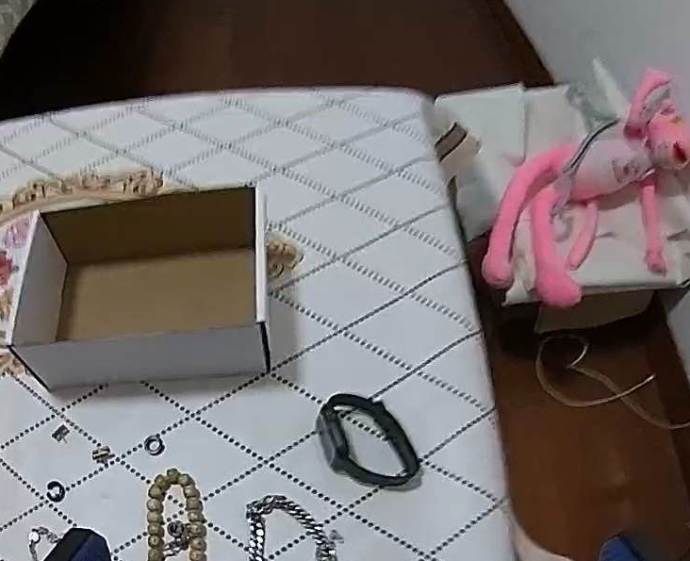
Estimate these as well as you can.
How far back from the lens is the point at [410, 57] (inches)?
54.8

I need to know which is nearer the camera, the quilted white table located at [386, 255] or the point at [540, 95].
quilted white table located at [386, 255]

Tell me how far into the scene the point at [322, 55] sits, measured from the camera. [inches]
54.1

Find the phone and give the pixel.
no phone in this image

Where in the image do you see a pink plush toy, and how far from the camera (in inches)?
[596, 188], 33.1 inches

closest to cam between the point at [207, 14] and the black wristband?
black wristband

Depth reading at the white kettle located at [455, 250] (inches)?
white kettle not visible

